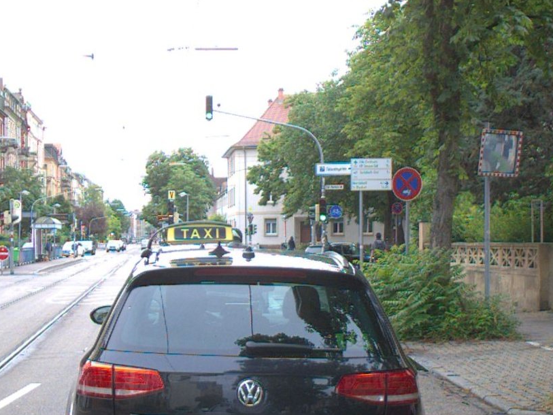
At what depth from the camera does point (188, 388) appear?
463cm

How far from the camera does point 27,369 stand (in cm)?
1294

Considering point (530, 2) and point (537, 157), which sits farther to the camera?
point (537, 157)

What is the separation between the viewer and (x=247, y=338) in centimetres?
473

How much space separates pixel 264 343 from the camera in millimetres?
4721

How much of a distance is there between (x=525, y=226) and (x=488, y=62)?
4.98 m

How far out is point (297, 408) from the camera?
4.67 metres

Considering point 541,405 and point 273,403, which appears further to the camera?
point 541,405

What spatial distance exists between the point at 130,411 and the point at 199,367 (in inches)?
13.9

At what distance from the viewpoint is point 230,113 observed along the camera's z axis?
39.3 meters

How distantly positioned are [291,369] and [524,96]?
18.9 meters

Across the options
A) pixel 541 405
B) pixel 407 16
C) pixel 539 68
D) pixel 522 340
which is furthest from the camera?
pixel 539 68

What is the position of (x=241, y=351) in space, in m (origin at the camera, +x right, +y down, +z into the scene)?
(-0.15, 0.59, 4.73)

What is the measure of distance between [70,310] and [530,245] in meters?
10.3

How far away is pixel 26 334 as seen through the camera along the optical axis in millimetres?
17834

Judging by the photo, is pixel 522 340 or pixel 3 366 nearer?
pixel 3 366

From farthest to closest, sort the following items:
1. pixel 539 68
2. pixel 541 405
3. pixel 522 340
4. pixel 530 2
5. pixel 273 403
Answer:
1. pixel 539 68
2. pixel 530 2
3. pixel 522 340
4. pixel 541 405
5. pixel 273 403

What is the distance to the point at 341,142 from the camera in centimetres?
5760

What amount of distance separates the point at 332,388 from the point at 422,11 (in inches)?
572

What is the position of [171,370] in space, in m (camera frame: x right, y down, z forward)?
(-0.44, 0.65, 4.54)

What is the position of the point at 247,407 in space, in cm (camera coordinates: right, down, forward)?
(-13, 81, 465)

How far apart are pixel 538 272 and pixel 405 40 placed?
626 cm

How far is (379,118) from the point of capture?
4670 centimetres
